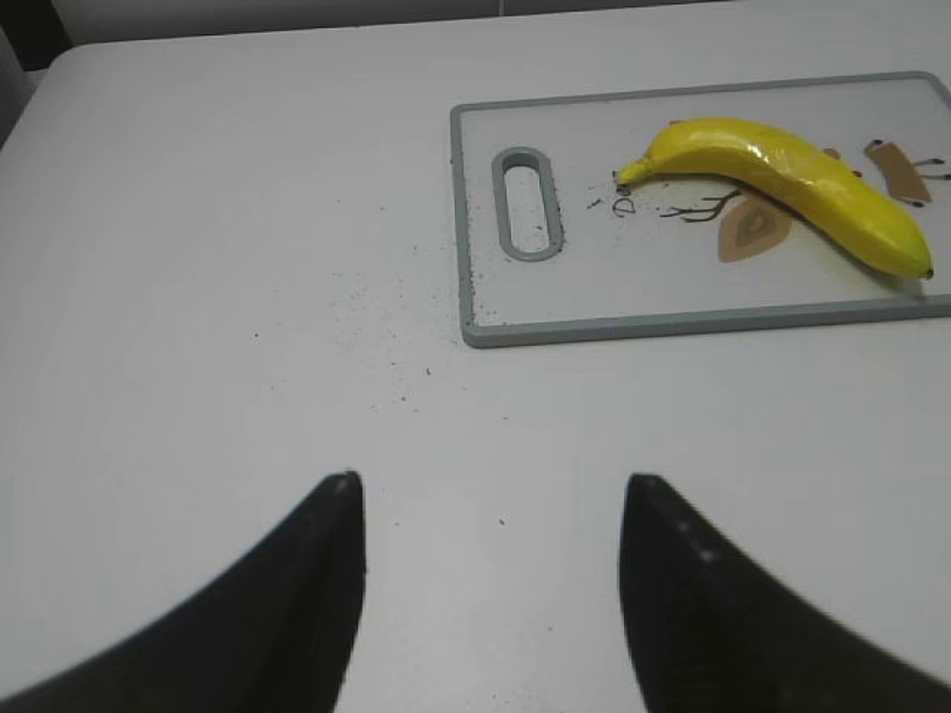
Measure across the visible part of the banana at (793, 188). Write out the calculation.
True size ~ 16.2 cm
Edges: (653, 142), (921, 230)
Size in the image = sqrt((921 - 653)**2 + (230 - 142)**2) = 282 px
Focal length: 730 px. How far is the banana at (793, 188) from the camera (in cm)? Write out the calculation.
Distance = focal length * true size / size in the image = 730 * 16.2 / 282 = 41.9 cm
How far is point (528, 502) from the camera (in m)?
0.354
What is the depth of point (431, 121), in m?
0.554
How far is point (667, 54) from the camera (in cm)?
58.2
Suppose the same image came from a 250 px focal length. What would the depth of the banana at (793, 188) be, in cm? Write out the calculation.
Distance = focal length * true size / size in the image = 250 * 16.2 / 282 = 14.4 cm
